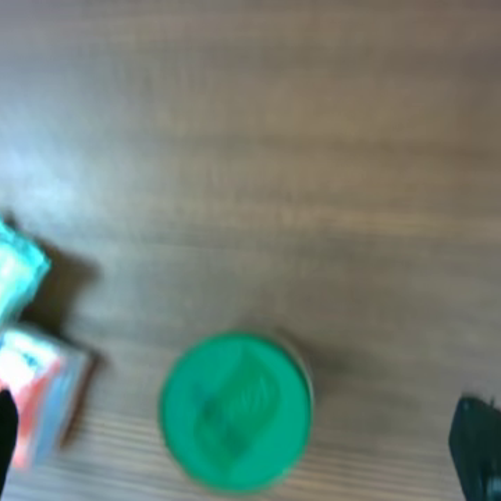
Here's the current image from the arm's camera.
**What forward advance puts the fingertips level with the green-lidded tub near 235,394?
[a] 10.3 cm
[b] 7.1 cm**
b

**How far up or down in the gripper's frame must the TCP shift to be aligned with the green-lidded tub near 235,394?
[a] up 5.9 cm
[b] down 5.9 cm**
b

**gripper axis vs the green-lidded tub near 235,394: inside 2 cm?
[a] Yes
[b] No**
b

